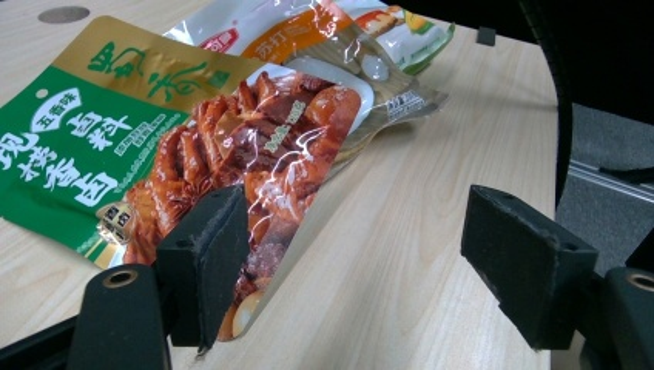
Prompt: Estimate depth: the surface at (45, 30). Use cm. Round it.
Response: 34 cm

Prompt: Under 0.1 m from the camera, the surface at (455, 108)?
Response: no

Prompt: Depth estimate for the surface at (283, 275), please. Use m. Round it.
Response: 0.18 m

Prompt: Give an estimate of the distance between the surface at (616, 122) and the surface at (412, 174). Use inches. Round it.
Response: 66 in

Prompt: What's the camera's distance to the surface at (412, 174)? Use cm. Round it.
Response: 24 cm

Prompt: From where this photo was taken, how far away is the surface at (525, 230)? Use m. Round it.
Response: 0.08 m

